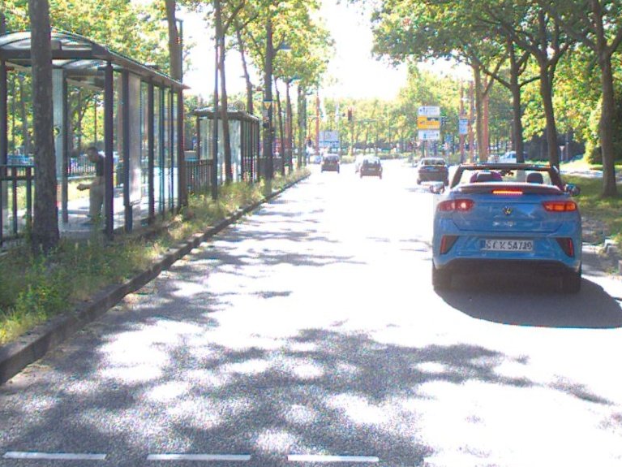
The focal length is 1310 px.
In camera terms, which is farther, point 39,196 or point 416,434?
point 39,196

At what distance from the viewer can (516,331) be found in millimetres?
11862

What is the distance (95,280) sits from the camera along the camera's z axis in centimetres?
1331

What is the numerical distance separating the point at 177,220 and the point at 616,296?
10.1 metres

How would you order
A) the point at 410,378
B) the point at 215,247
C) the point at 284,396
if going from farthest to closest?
the point at 215,247 > the point at 410,378 > the point at 284,396

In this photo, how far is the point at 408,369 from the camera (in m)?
9.55

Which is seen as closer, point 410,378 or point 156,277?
point 410,378

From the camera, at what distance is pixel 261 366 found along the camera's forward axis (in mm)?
9558

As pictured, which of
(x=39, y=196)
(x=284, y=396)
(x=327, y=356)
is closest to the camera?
(x=284, y=396)

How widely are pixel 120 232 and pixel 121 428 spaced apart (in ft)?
36.8

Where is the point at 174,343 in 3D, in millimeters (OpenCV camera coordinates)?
(-1096, 838, 10675)

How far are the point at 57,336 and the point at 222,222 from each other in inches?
629

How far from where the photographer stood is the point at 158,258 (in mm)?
16978

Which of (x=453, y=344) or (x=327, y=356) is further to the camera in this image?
(x=453, y=344)

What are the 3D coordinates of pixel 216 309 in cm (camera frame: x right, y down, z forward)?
(-94, 71, 1314)

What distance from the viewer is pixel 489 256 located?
1453 cm

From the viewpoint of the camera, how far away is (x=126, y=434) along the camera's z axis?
7.28 m

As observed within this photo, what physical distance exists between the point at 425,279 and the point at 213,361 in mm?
7195

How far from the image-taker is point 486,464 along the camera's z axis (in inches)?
258

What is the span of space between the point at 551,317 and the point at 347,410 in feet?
17.0

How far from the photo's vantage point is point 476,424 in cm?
769

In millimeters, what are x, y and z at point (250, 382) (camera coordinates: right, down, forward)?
(-401, 949, 8934)

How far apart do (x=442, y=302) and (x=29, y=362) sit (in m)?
5.81
